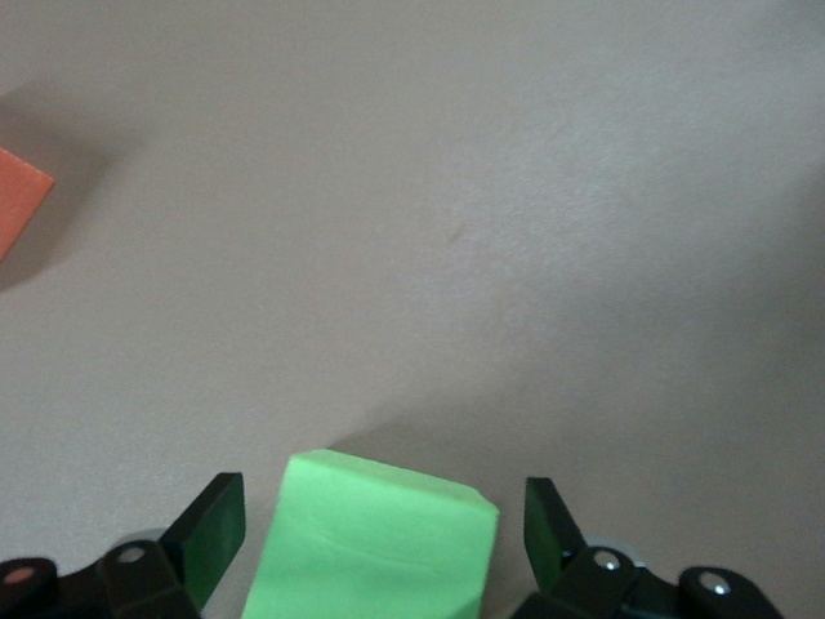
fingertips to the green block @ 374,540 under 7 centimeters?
Yes
